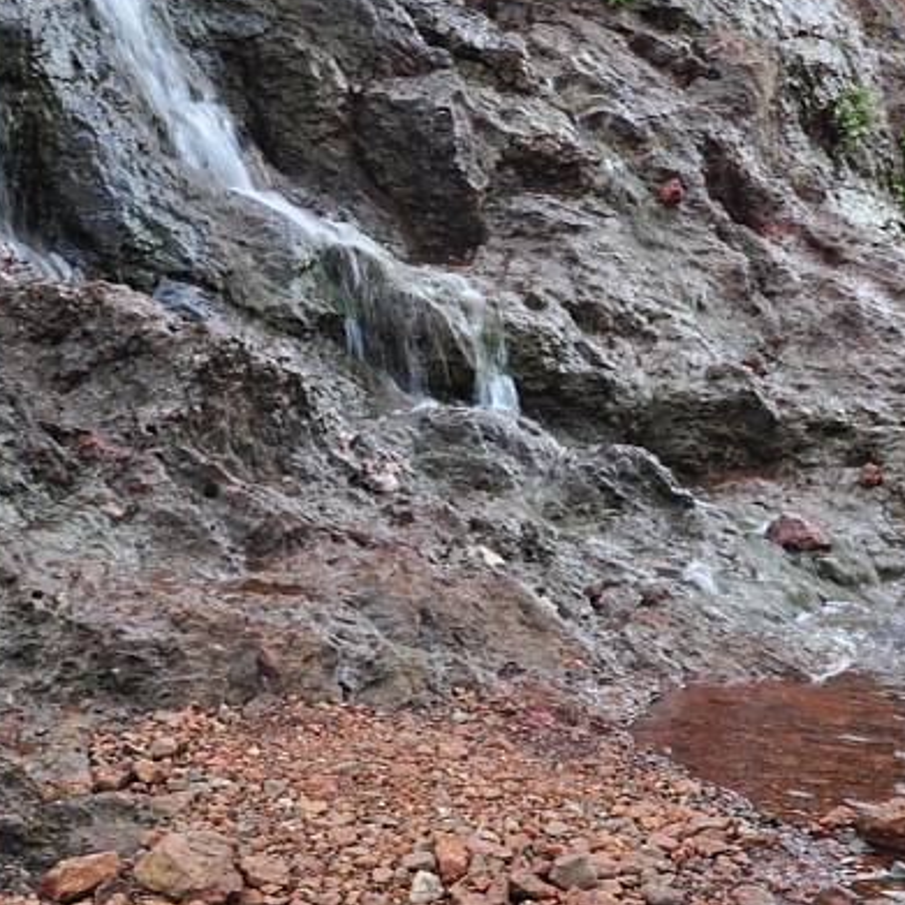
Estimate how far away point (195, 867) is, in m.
3.225
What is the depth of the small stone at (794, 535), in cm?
675.4
